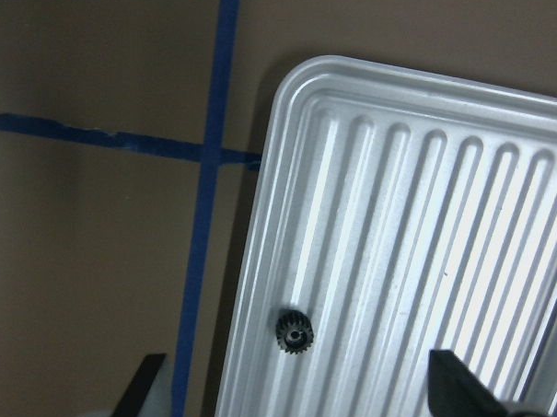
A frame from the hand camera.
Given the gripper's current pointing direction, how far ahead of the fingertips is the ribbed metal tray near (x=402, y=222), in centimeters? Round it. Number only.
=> 8
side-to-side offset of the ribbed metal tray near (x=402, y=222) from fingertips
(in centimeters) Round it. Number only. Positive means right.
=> 7
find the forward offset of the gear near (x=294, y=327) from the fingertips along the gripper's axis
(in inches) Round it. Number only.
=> 3
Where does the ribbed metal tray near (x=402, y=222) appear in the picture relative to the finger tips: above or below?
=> above
